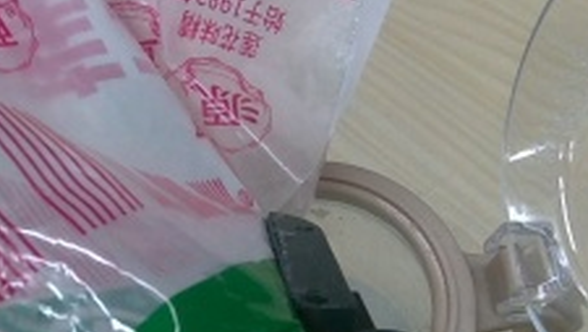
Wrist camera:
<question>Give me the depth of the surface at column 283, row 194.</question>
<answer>about 6.3 inches</answer>
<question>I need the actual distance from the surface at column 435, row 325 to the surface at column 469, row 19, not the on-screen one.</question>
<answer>about 8.3 inches</answer>
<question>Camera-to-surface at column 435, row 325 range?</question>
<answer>about 5.5 inches</answer>
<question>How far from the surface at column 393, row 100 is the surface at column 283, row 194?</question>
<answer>about 5.6 inches</answer>
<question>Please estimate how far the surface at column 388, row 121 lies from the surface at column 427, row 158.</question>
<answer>about 1.0 inches</answer>
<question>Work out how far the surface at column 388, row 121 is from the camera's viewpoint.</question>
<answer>about 11.0 inches</answer>
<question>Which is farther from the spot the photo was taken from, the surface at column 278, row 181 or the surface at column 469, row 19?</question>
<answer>the surface at column 469, row 19</answer>
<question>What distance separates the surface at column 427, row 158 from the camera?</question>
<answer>about 10.5 inches</answer>
